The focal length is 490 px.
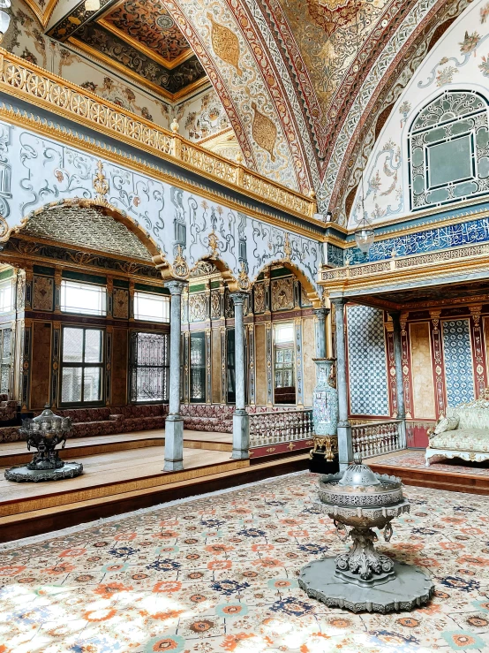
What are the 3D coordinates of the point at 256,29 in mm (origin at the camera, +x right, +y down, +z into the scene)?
(214, -5323, 8789)

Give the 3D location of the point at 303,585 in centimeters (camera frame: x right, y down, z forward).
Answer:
(43, 189, 358)

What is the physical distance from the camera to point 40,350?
10438mm

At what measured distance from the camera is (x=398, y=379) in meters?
9.59

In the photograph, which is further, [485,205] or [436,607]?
[485,205]

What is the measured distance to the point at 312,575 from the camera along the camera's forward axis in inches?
146

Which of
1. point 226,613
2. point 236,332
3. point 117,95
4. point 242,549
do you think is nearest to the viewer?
point 226,613

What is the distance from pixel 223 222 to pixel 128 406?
5868 mm

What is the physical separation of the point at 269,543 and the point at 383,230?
7.19 metres

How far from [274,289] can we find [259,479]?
4.88 m

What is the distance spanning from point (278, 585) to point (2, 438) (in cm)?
753

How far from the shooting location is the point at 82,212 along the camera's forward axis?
834 centimetres

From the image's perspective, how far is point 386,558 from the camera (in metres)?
3.71

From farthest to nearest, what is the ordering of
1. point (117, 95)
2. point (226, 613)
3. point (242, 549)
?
point (117, 95) > point (242, 549) > point (226, 613)

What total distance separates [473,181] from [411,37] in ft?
9.53

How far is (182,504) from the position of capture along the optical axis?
20.7ft

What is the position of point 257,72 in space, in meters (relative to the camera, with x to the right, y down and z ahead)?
(0.25, -4.87, 9.39)

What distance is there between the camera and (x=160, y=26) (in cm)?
991

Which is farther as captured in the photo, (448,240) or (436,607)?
(448,240)

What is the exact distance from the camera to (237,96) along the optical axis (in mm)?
9555

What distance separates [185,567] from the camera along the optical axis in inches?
159

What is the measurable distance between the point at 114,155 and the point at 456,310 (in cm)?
656

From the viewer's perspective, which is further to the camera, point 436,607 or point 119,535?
point 119,535
